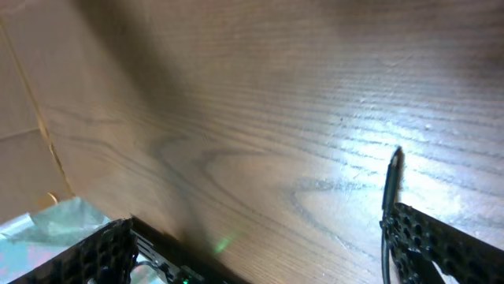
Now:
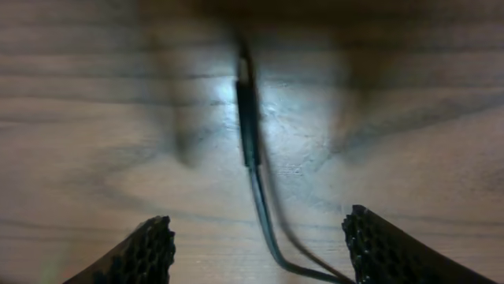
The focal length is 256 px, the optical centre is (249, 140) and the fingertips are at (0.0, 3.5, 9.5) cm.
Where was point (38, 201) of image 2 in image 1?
[256, 194]
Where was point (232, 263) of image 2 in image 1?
out of view
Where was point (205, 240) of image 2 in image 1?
[334, 257]
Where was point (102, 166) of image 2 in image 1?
[298, 186]
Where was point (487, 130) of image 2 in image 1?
out of view
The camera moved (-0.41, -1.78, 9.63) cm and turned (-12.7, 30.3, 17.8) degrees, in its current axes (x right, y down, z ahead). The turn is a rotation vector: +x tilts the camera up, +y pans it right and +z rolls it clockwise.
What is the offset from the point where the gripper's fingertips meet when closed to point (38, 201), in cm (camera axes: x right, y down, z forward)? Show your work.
In image 1: (256, 194)
Lens distortion: small
Without the rotation = (256, 194) rotated by (12.7, -30.3, -17.8) degrees = (122, 157)
Disparity in x = 122 - 38 = 84 px
Pixels from centre = 122 - 249 = -127 px
Depth = (focal length * move right - pixels from centre * move ahead) / disparity = (256 * (-0.41) - (-127) * 9.63) / 84 = (-104.96 - (-1223.01)) / 84 = 1118.05 / 84 = 13.3 cm
Right of the camera = (x - centre x) * depth / focal length = (38 - 249) * 13.3 / 256 = -11.0 cm
Down from the camera = (y - centre y) * depth / focal length = (201 - 140) * 13.3 / 256 = 3.2 cm
Offset = (right, down, depth) - fingertips = (-11.0, 3.2, 13.3) - (0.0, 3.5, 9.5) = (-11.0, -0.3, 3.8) cm
Between the fingers? no
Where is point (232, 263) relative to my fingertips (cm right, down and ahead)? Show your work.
In image 1: out of view, so can't triangulate
Depth ≈ 16.1 cm
Right of the camera = (x - centre x) * depth / focal length = (232 - 249) * 16.1 / 256 = -1.1 cm
Down from the camera = (y - centre y) * depth / focal length = (263 - 140) * 16.1 / 256 = 7.7 cm
Offset = (right, down, depth) - fingertips = (-1.1, 7.7, 16.1) - (0.0, 3.5, 9.5) = (-1.1, 4.2, 6.6) cm
Between the fingers? no
